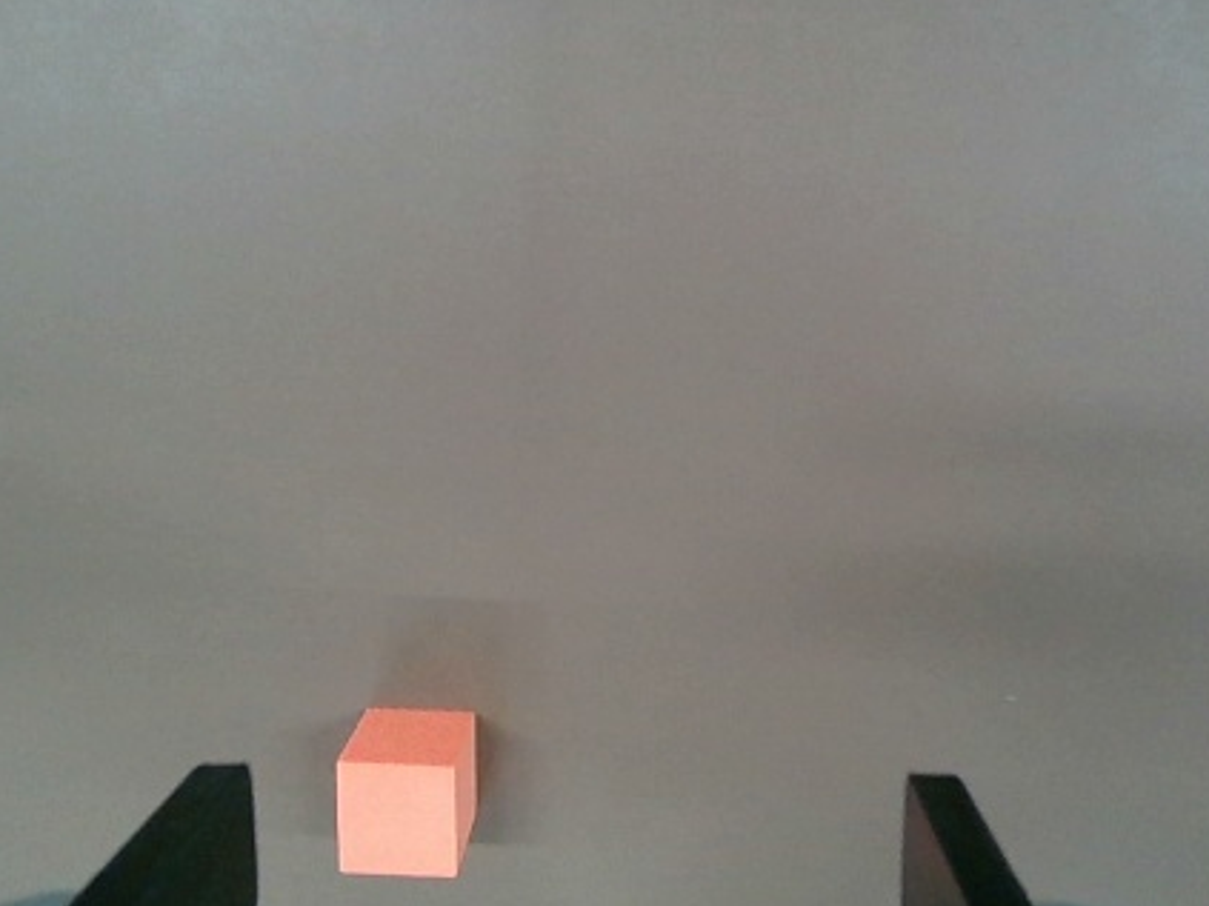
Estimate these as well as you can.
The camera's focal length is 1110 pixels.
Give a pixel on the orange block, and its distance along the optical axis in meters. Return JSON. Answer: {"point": [410, 793], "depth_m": 0.55}
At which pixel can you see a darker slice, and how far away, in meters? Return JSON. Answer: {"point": null, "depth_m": null}
